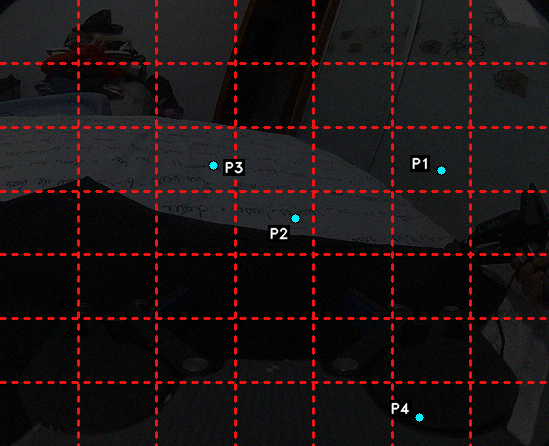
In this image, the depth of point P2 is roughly 293 millimetres.
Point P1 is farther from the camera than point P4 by 629 millimetres.
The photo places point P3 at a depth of 373 millimetres.
